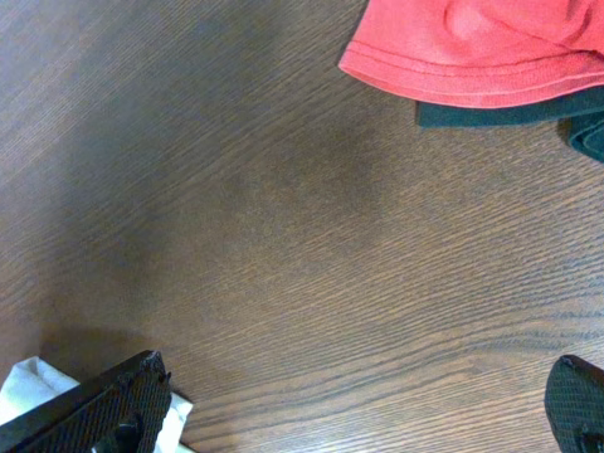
Using the gripper's own axes, the move from the fingertips to the red cloth at pixel (485, 54) is 2.5 in right, 2.5 in up and 6.1 in forward.
